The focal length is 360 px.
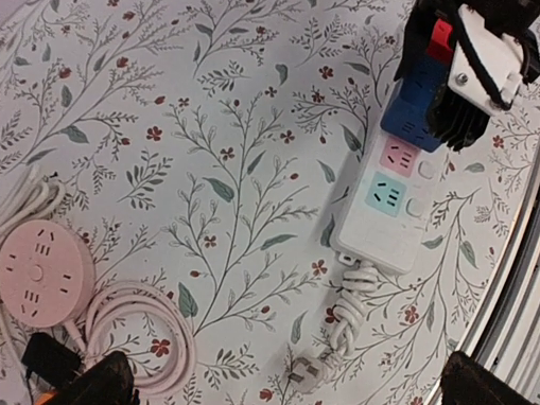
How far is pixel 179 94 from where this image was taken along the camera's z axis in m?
0.364

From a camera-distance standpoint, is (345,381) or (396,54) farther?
(396,54)

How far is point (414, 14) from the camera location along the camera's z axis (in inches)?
8.85

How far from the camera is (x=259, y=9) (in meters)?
0.399

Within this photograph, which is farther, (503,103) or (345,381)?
(345,381)

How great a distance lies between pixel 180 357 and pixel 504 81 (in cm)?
33.0

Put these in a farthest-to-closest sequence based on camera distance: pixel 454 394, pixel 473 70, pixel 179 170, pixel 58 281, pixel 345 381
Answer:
pixel 179 170
pixel 345 381
pixel 58 281
pixel 473 70
pixel 454 394

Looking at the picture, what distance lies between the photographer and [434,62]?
28.4 cm

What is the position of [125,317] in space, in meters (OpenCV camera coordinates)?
(-0.134, 0.107, 0.307)

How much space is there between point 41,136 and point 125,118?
0.103 meters

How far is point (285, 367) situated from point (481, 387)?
0.260 m

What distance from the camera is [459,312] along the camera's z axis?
32.5 cm

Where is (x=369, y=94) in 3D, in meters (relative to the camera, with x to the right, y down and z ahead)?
(0.110, -0.119, 0.378)

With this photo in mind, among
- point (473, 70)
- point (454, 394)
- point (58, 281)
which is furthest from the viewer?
point (58, 281)

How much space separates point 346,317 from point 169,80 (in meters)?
0.299

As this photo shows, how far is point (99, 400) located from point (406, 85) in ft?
0.984

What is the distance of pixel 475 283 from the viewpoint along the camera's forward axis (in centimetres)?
33.3

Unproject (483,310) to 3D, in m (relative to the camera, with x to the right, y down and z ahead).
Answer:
(0.226, 0.117, 0.328)

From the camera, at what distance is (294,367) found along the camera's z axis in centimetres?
30.6

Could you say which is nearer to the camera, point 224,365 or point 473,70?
point 473,70

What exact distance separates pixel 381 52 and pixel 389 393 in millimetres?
378

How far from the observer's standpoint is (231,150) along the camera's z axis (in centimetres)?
35.2

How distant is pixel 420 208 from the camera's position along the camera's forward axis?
1.039 ft
